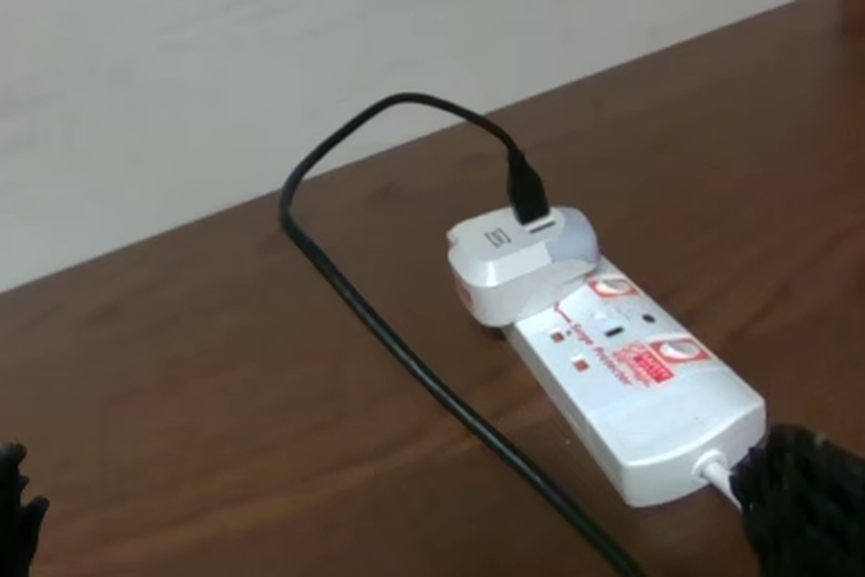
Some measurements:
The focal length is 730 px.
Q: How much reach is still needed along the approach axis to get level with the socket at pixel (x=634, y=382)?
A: About 6.8 inches.
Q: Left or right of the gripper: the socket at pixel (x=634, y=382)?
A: Right.
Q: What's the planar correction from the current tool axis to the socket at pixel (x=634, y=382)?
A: Right 4.2 inches; down 4.0 inches.
